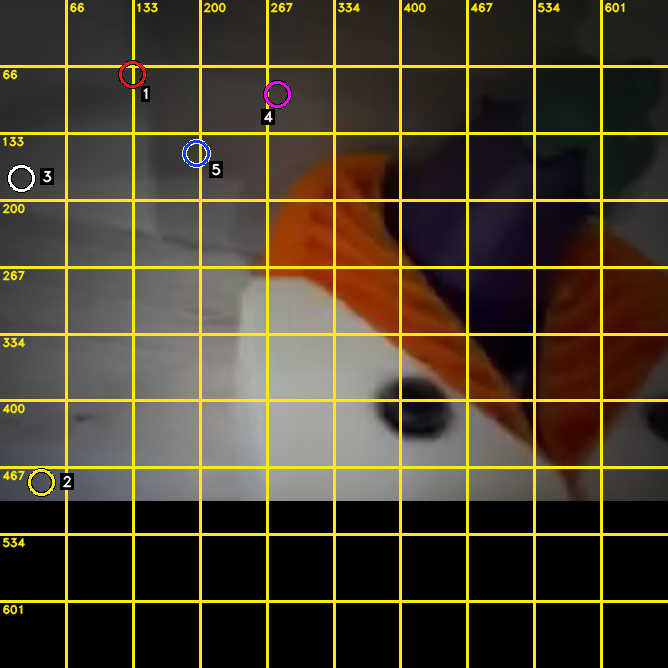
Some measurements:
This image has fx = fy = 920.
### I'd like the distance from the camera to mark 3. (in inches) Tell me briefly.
6.9 inches or so.

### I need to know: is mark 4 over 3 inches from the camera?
yes

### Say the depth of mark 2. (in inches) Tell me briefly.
Estimated at 9.4 inches.

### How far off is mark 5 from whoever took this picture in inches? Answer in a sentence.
The camera is 7.0 inches from mark 5.

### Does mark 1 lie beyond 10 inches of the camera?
no

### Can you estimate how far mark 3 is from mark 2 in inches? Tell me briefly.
About 4.0 inches, straight-line.

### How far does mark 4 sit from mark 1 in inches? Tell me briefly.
Close to 1.1 inches.

